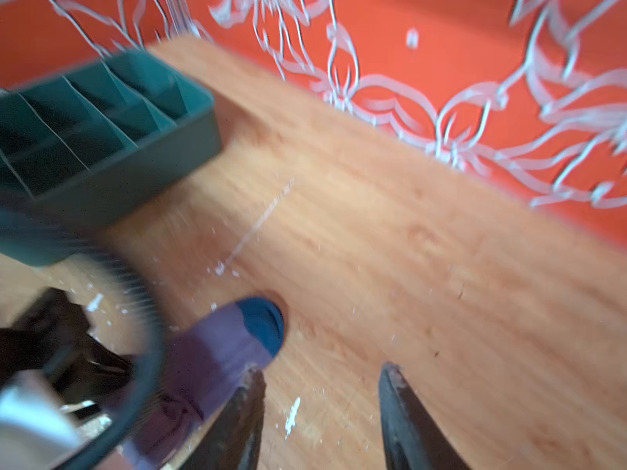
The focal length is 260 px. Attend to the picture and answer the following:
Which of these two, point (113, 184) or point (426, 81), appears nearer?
point (113, 184)

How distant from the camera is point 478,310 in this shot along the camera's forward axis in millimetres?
310

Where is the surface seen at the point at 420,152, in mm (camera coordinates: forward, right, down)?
(454, 188, -137)

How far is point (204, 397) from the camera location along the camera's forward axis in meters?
0.261

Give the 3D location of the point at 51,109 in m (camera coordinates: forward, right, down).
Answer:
(0.426, -0.411, -0.187)

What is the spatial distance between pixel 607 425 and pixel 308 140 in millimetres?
494

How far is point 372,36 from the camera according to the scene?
42.3 centimetres

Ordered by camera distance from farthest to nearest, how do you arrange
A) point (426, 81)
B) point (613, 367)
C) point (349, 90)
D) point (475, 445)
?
point (349, 90) → point (426, 81) → point (613, 367) → point (475, 445)

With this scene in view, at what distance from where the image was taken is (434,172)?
42.8 centimetres

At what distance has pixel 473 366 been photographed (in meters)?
0.279

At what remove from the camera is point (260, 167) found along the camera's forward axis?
0.431m

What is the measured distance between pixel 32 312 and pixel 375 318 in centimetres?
29.7

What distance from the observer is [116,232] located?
0.366 meters

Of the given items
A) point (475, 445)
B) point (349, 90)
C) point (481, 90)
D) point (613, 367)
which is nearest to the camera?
point (475, 445)

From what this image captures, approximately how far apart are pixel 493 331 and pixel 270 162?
379mm

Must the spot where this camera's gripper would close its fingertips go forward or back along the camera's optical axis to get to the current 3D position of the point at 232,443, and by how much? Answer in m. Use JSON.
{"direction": "back", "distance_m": 0.031}

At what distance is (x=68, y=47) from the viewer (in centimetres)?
58.1

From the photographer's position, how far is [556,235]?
0.365m

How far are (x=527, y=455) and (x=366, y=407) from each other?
0.150m

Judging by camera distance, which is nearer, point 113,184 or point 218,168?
point 113,184

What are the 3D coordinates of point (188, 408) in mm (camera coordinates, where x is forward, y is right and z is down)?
(252, -115, 149)

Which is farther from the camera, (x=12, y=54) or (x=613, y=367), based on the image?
(x=12, y=54)

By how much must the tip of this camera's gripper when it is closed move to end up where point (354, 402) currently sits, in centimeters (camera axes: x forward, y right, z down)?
(16.8, 3.9, 10.7)

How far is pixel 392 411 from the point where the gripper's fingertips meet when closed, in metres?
0.026

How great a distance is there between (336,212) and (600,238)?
0.383 m

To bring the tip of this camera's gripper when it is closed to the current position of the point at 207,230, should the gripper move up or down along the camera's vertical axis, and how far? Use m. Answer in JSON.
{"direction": "up", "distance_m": 0.054}

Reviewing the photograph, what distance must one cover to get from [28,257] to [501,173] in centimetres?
66.6
